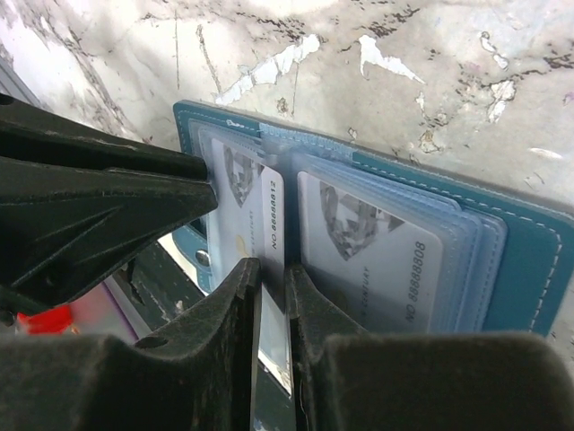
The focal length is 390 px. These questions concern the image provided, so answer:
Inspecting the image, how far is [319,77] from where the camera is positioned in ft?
0.38

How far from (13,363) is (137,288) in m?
0.32

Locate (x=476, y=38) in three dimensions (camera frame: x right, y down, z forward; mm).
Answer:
(41, -38, 83)

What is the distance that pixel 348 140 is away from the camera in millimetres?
118

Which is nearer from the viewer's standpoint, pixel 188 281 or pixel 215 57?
pixel 215 57

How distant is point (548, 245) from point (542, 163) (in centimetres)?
1.8

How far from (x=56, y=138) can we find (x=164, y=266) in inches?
5.94

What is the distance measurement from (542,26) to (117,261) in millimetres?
155

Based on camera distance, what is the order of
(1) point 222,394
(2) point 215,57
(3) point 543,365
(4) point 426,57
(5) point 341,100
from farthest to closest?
(2) point 215,57, (5) point 341,100, (4) point 426,57, (1) point 222,394, (3) point 543,365

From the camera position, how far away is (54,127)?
0.14 meters

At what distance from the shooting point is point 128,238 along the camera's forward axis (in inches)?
6.11

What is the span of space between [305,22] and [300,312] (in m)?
0.08

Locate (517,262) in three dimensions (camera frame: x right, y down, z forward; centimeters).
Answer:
(5.4, 1.1, 9.1)

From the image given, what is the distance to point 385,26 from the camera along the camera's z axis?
0.10 metres

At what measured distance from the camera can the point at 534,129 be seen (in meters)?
0.08

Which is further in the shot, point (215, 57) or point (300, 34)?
point (215, 57)

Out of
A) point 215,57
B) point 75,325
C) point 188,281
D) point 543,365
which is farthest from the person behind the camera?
point 75,325

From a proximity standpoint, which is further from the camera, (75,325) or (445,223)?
(75,325)

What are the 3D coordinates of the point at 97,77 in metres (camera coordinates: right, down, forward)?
(-0.116, -0.084, 0.236)

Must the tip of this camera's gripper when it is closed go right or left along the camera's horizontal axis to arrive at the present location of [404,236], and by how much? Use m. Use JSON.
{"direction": "right", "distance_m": 0.037}

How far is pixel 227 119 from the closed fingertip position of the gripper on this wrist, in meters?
0.06

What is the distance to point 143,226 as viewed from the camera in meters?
0.15

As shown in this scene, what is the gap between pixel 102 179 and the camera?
134 millimetres

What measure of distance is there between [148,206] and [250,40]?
70mm

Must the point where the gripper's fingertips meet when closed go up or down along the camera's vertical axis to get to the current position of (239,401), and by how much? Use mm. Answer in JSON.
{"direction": "down", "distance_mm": 24}

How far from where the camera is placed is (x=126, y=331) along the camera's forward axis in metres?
0.42

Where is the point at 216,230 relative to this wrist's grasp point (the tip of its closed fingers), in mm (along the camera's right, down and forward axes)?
(-27, -13, 30)
